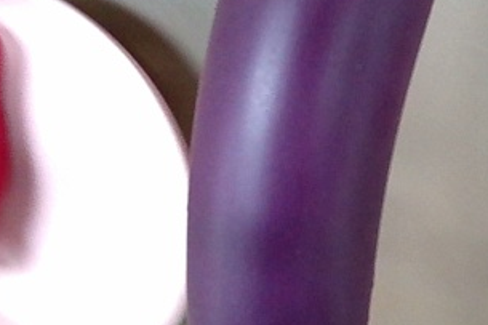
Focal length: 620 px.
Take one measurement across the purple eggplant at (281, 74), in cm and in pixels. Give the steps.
True span: about 3.4 cm
Edges: (206, 58), (402, 100)
Apparent span = sqrt((402 - 206)^2 + (100 - 58)^2) = 200 px
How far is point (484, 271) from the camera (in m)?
0.258
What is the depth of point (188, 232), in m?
0.115
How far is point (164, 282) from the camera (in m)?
0.297
